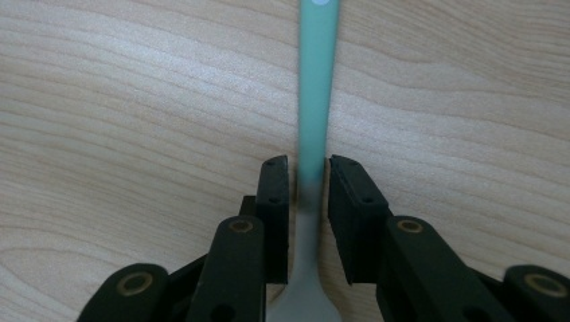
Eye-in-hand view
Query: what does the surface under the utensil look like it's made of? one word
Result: wood
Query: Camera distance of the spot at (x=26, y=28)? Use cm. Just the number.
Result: 12
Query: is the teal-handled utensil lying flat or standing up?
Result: lying flat
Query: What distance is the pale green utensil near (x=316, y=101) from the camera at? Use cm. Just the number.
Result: 11
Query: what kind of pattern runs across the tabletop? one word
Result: grain
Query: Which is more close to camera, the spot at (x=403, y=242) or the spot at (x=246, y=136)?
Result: spot at (x=403, y=242)
